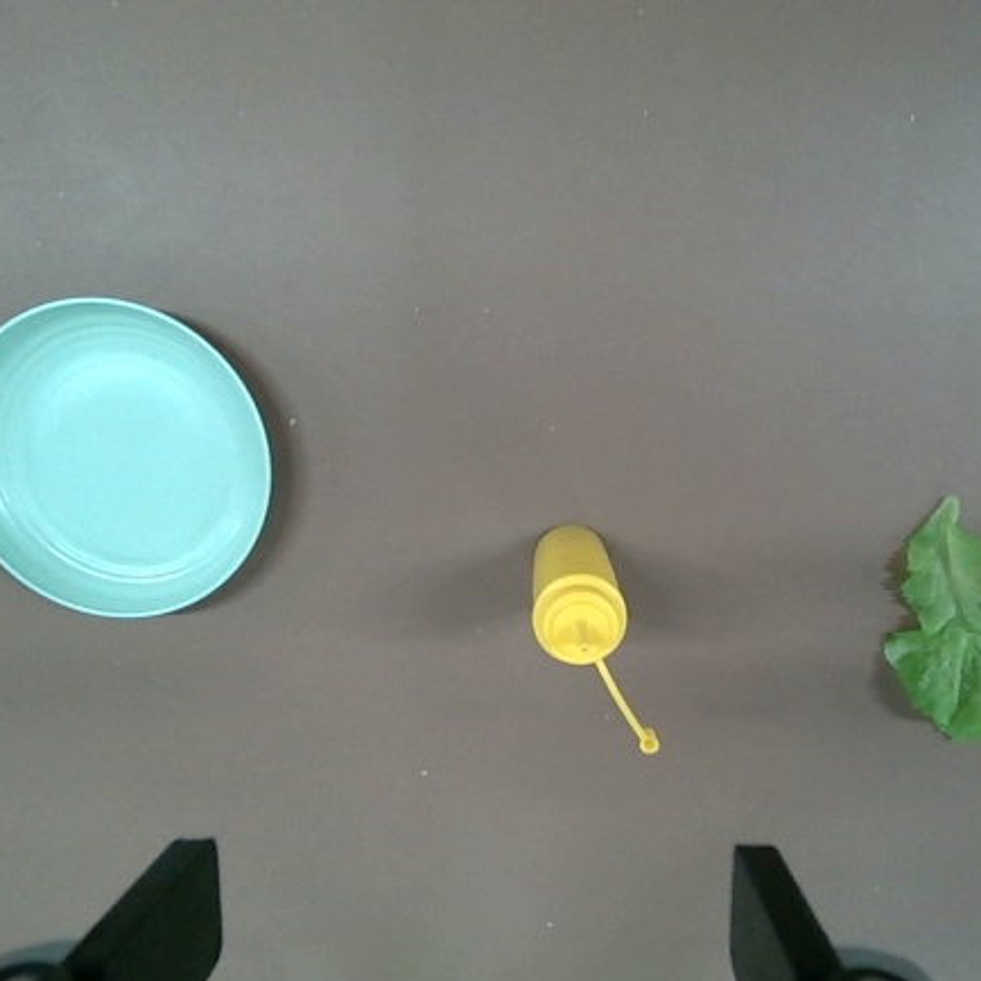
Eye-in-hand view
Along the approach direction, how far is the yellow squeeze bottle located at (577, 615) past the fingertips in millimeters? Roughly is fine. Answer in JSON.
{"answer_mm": 267}
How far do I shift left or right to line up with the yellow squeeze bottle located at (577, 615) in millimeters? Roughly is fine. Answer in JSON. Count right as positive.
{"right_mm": 31}
